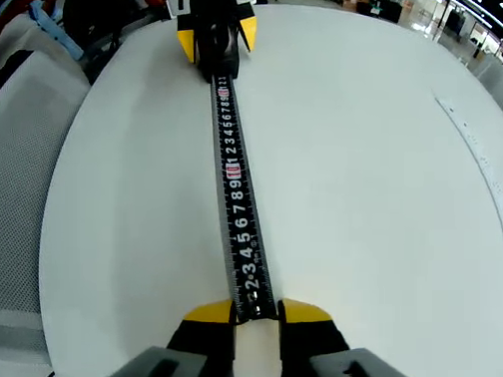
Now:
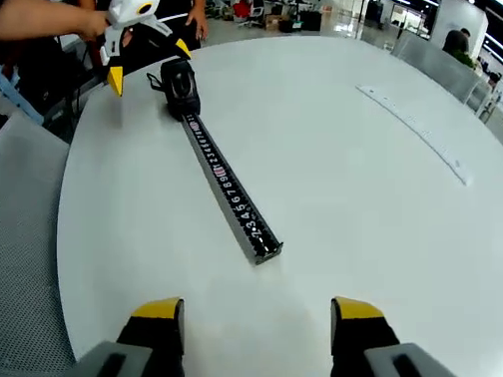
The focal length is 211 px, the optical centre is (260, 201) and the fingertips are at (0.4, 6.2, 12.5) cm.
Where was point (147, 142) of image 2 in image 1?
[169, 100]
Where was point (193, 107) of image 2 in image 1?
[229, 67]
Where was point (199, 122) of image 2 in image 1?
[231, 89]
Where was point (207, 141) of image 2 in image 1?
[232, 118]
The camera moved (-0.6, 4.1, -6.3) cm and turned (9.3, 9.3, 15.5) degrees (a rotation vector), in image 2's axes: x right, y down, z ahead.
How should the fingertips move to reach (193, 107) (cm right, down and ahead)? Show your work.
Same point in image 1: (229, 67)
Lens distortion: significant, but it mostly cancels in the depth
Without the rotation = (229, 67) rotated by (-9.3, -9.3, -15.5) degrees = (168, 122)
Disparity in x = 168 − 193 = -25 px
Pixels from centre = 168 − 260 = -92 px
Depth = (focal length × move right − pixels from centre × move ahead) / disparity = (211 × (-0.6) − (-92) × (-6.3)) / (-25) = (-126.6 − 579.6) / (-25) = -706.2 / (-25) = 28.2 cm
Right of the camera ≈ -10.1 cm
Down from the camera ≈ -14.1 cm
From the fingertips = (right, down, depth) − fingertips = (-10.1, -14.1, 28.2) − (0.4, 6.2, 12.5) = (-10.5, -20.3, 15.7) cm
Between the fingers? no
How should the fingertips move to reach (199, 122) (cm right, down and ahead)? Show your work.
Same point in image 1: (231, 89)
Lens distortion: significant, but it mostly cancels in the depth
Without the rotation = (231, 89) rotated by (-9.3, -9.3, -15.5) degrees = (174, 141)
Disparity in x = 174 − 199 = -25 px
Pixels from centre = 174 − 260 = -86 px
Depth = (focal length × move right − pixels from centre × move ahead) / disparity = (211 × (-0.6) − (-86) × (-6.3)) / (-25) = (-126.6 − 541.8) / (-25) = -668.4 / (-25) = 26.7 cm
Right of the camera ≈ -8.5 cm
Down from the camera ≈ -11.0 cm
From the fingertips = (right, down, depth) − fingertips = (-8.5, -11.0, 26.7) − (0.4, 6.2, 12.5) = (-8.9, -17.2, 14.2) cm
Between the fingers? no
